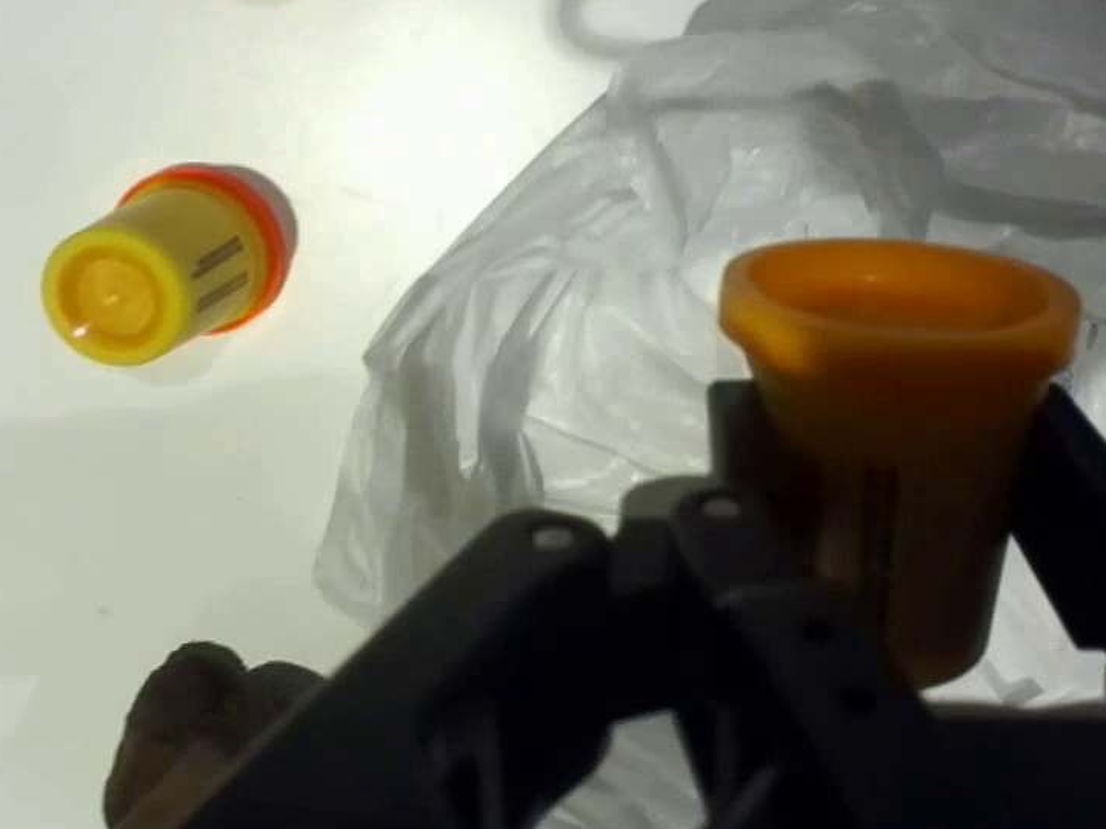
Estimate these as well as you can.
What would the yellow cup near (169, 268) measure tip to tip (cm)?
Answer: About 6.7 cm
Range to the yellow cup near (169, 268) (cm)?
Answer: About 28.7 cm
